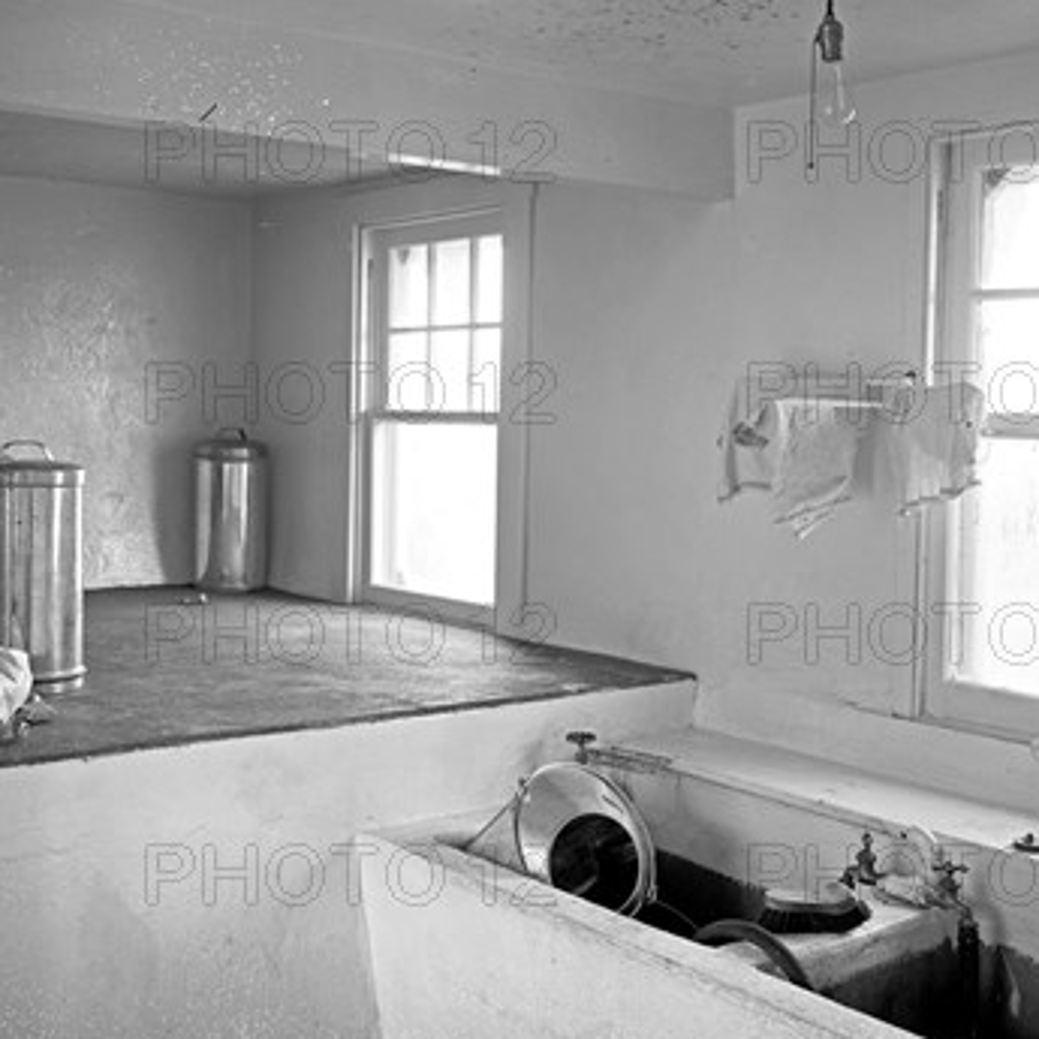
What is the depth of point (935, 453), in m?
3.34
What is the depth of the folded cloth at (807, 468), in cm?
351.4
